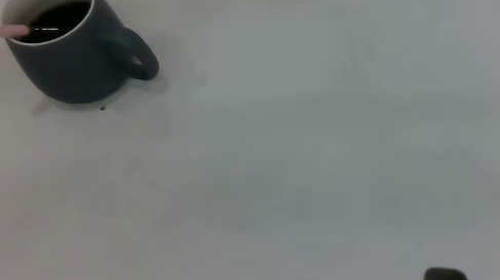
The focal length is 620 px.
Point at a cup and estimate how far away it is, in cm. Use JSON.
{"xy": [67, 58], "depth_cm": 50.1}
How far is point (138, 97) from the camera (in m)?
0.562
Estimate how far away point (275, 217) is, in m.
0.501
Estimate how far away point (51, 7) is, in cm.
53.5
